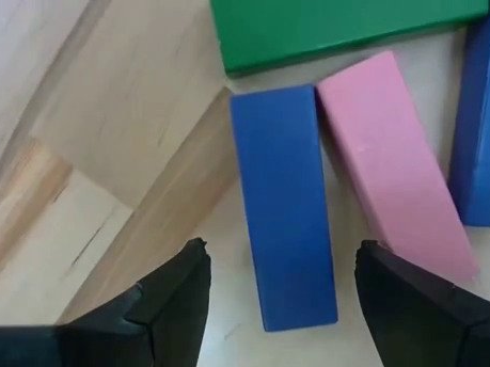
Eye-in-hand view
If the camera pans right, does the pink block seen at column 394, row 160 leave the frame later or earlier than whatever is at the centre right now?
Later
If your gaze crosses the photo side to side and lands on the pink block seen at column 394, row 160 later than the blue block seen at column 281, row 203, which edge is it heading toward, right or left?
Right
